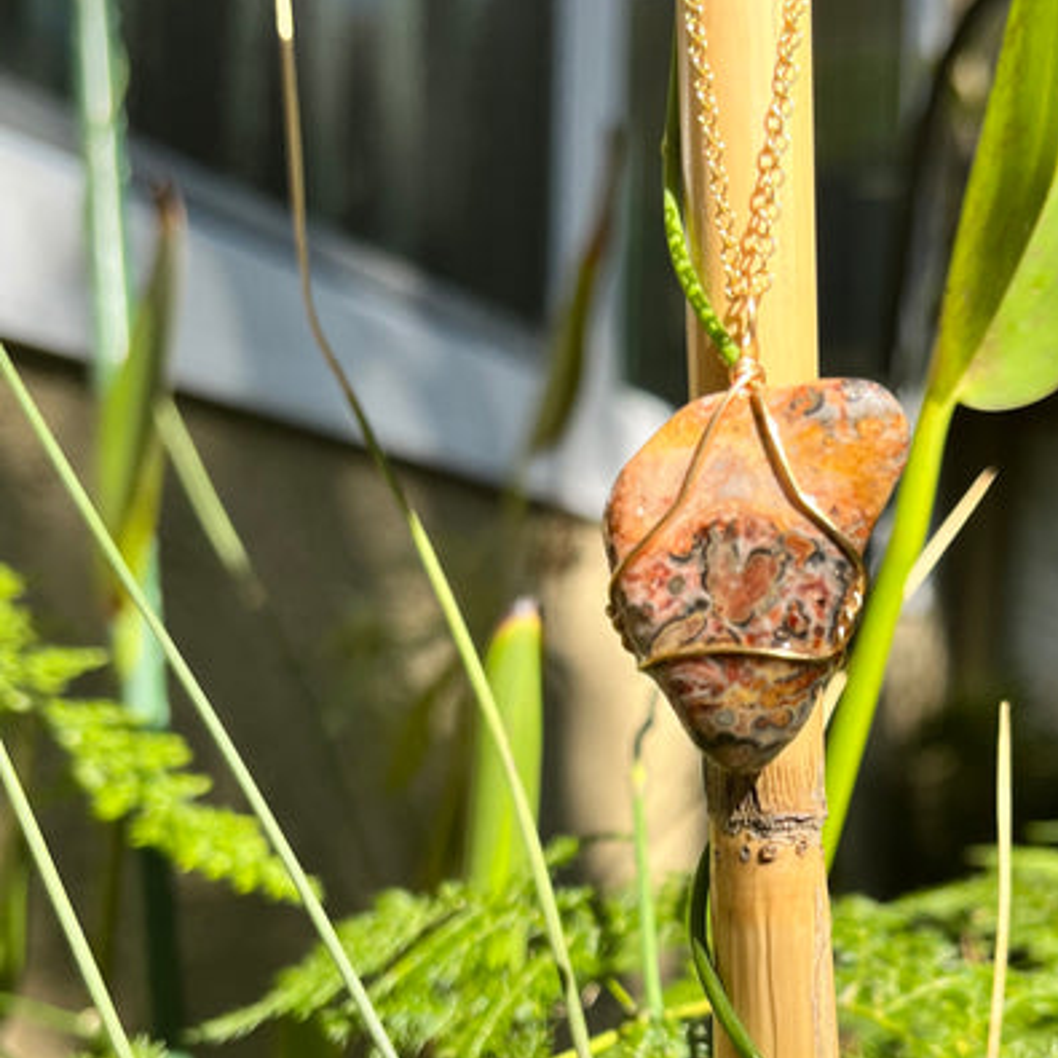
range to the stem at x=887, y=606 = 23 centimeters.
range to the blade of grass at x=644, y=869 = 29 centimeters.
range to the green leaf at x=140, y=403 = 33 centimeters.
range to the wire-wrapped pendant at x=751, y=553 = 21 centimeters.
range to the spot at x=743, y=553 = 21 centimeters.
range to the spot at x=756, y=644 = 21 centimeters.
